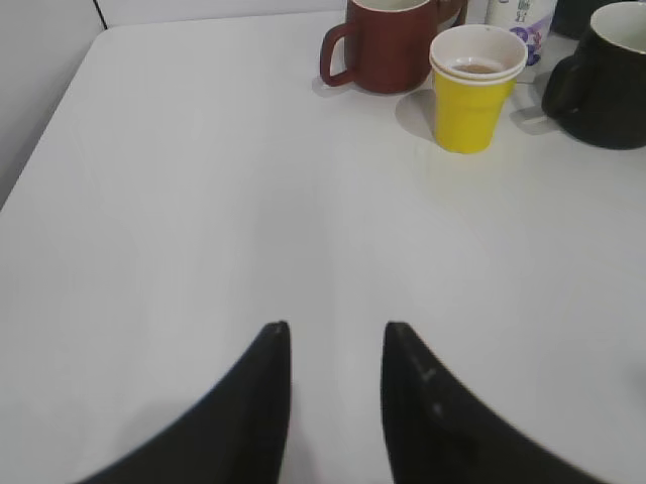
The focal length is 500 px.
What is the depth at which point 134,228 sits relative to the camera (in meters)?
0.387

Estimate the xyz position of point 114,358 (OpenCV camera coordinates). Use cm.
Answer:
(-13.1, 8.4, 31.4)

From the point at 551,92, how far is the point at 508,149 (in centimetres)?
5.4

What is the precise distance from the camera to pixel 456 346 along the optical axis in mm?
302

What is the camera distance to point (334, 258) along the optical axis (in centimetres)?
35.3

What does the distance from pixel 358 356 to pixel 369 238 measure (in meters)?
0.094

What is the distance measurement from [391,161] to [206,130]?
0.177 m

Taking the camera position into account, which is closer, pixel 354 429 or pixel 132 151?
pixel 354 429

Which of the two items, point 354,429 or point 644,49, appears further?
point 644,49

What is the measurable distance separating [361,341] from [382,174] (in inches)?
6.03

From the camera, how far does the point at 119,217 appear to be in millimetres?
397

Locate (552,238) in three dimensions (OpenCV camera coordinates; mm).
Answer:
(162, 9, 352)

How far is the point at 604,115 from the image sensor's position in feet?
1.295

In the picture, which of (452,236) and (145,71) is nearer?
(452,236)

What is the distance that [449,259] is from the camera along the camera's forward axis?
346 millimetres

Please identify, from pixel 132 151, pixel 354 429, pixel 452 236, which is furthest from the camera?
pixel 132 151

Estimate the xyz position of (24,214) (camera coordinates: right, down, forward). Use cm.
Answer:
(-24.1, -0.9, 40.6)

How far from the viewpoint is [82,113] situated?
49.7 cm

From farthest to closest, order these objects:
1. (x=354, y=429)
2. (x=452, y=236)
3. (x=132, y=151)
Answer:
(x=132, y=151)
(x=452, y=236)
(x=354, y=429)

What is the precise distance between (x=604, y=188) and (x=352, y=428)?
264 millimetres

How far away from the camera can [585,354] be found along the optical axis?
293mm

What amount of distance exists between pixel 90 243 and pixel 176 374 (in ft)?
0.460

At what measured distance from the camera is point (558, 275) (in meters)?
0.331
